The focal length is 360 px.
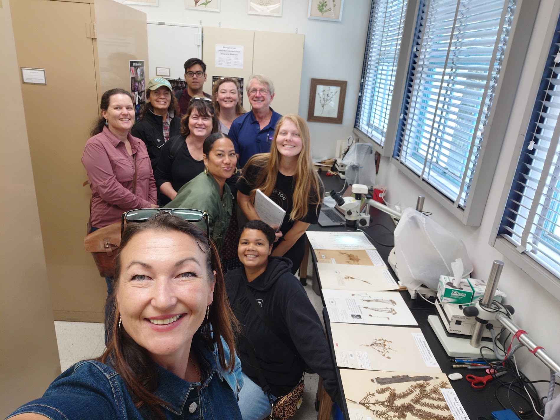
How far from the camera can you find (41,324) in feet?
5.21

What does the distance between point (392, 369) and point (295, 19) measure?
420 centimetres

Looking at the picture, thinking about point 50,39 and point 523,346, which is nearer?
point 523,346

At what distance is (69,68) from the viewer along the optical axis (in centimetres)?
233

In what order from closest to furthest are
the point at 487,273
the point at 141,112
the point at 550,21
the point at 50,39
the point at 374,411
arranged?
the point at 374,411
the point at 550,21
the point at 487,273
the point at 50,39
the point at 141,112

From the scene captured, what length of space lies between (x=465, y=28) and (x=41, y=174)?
115 inches

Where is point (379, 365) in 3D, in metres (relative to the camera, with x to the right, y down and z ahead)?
(0.41, 0.64, 1.49)

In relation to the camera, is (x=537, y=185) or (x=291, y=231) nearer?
(x=537, y=185)

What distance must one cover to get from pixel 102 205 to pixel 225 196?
813 millimetres

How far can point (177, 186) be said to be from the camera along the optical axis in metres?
2.59

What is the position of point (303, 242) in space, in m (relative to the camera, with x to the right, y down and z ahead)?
(0.16, 0.22, 2.49)

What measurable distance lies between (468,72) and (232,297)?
6.19ft

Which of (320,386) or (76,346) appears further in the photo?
(76,346)

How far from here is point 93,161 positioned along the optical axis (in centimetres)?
219

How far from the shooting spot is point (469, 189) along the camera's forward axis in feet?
6.66

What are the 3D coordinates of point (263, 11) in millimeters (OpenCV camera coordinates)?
(-194, -2396, 4383)

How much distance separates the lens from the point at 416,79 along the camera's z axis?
9.59 feet

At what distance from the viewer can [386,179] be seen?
3.53 metres

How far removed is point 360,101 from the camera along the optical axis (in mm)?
4660

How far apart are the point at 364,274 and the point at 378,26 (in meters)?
3.19

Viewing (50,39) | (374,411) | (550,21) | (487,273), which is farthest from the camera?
(50,39)

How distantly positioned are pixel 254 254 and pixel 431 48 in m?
2.06

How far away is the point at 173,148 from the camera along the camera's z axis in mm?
2535
